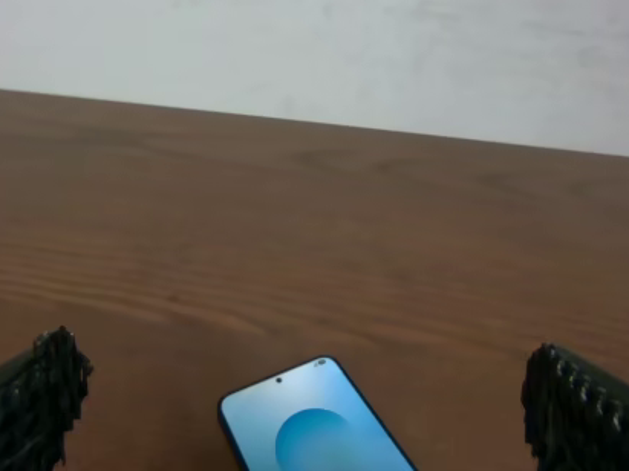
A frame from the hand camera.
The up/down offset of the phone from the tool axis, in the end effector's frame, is 14.8 centimeters down.
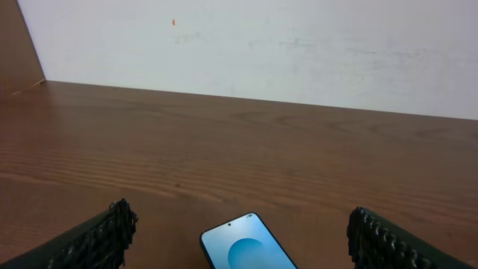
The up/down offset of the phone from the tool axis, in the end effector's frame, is 14.8 centimeters down.
